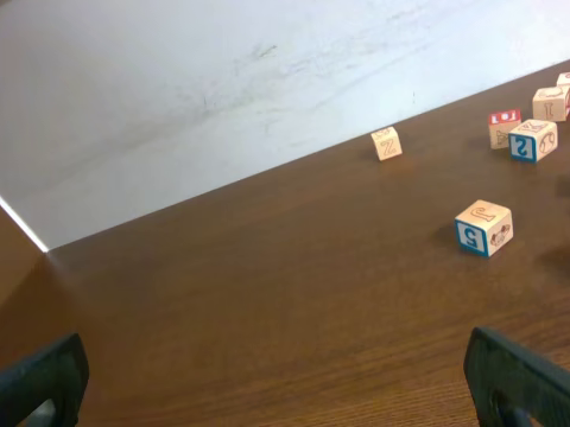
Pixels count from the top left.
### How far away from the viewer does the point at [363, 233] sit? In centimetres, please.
about 40.1 centimeters

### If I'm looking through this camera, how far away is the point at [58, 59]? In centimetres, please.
about 55.0 centimeters

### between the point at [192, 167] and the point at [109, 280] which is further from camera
the point at [192, 167]

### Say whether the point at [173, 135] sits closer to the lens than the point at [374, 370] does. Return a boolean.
false

